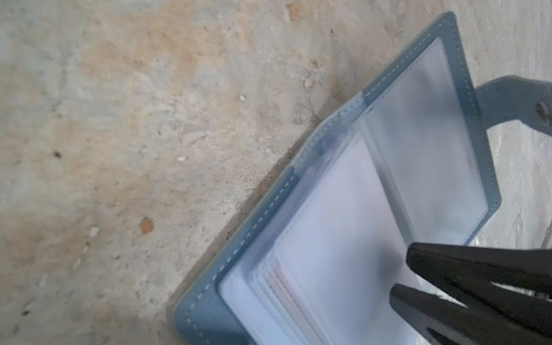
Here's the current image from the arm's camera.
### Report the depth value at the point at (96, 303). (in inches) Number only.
2.8

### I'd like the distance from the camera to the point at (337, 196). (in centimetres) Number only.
11.5

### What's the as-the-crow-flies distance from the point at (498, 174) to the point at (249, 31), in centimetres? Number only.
27.4

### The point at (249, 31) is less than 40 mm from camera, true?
Nope

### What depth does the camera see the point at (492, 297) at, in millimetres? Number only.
123

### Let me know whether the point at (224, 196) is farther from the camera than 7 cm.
Yep

